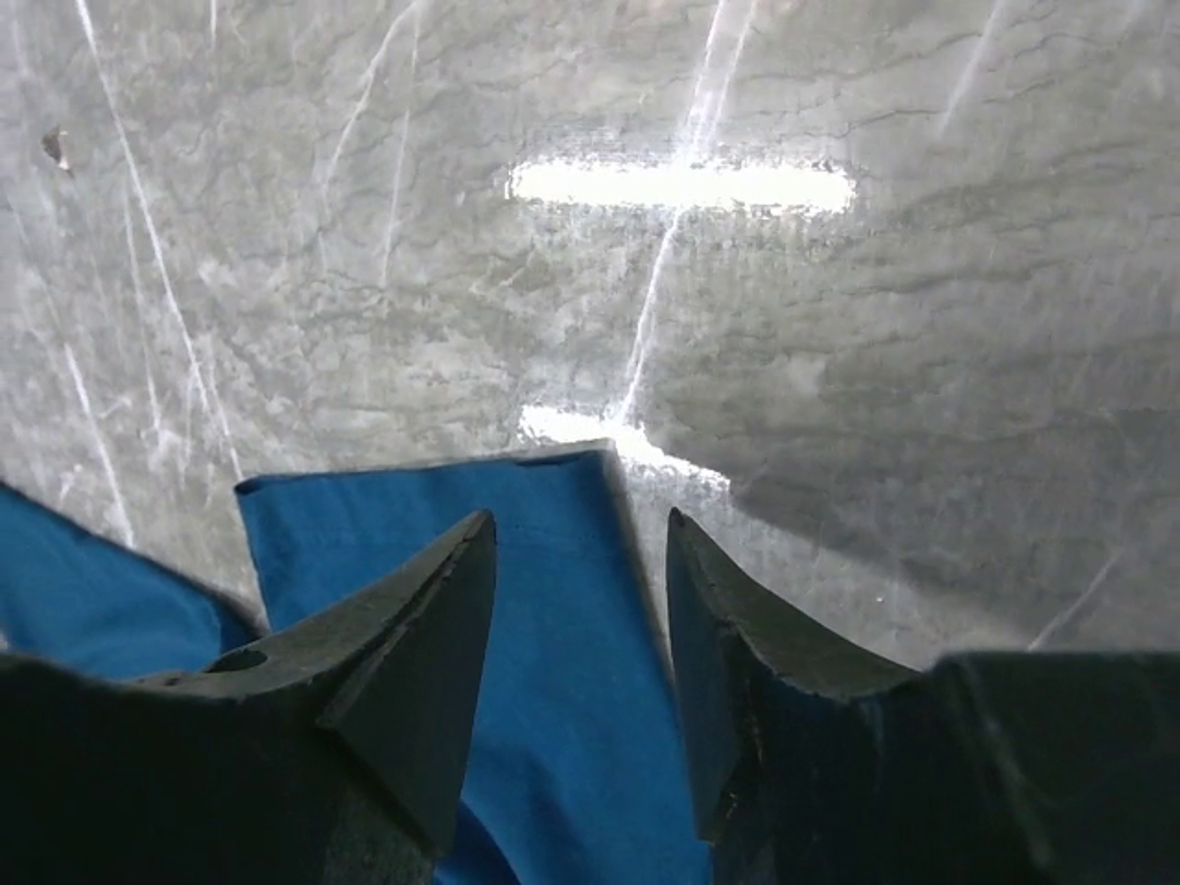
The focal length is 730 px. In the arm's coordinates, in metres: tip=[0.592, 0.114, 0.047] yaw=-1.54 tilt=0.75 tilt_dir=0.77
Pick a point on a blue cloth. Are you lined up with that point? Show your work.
Blue cloth: pixel (576, 788)
Where the gripper would land if lowered vertically: (641, 486)
Offset right in the image ≈ -0.018 m
Offset up in the image ≈ -0.098 m
Image right, in the arm's axes = (cos(yaw), sin(yaw)) = (cos(-1.54), sin(-1.54)) = (0.031, -1.000)
Image up, in the arm's axes = (-sin(yaw), cos(yaw)) = (1.000, 0.031)
Move = offset right × image right + offset up × image up = -0.018 × (0.031, -1.000) + (-0.098) × (1.000, 0.031) = (-0.099, 0.015) m
Goal = tip + move = (0.592, 0.114) + (-0.099, 0.015) = (0.493, 0.129) m
Distance to move = √((-0.099)² + 0.015²) = 0.100 m
Lined up (within 0.02 m)? 0.100 ≥ 0.02, so no
